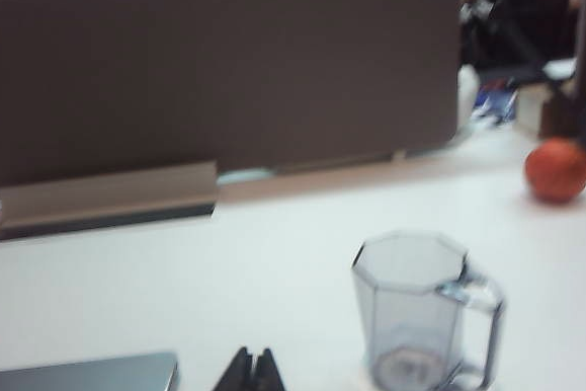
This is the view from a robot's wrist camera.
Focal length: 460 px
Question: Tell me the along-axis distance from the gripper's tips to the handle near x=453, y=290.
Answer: 16.0 cm.

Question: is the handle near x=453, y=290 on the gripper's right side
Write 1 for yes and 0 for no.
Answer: 1

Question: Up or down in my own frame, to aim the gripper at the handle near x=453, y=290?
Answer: Down.

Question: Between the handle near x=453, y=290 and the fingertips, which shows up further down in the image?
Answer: The fingertips.

